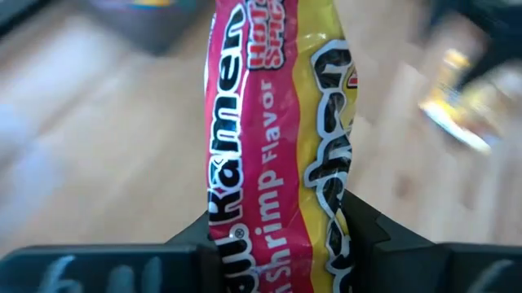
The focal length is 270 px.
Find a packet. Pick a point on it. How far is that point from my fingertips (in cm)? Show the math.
Where the fingertips would meet: at (287, 194), depth: about 11.0 cm
Packet: at (281, 73), depth: about 6.3 cm
Ahead = object depth - fingertip depth = 6.3 - 11.0 = -4.7 cm
Right of the fingertips: about -0.6 cm
Down from the fingertips: about -3.7 cm
Distance = sqrt(ahead^2 + right^2 + down^2) = sqrt((-4.7)^2 + (-0.6)^2 + (-3.7)^2) = 6.0 cm
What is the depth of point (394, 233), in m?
0.07
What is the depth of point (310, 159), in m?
0.07
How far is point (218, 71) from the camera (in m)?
0.07
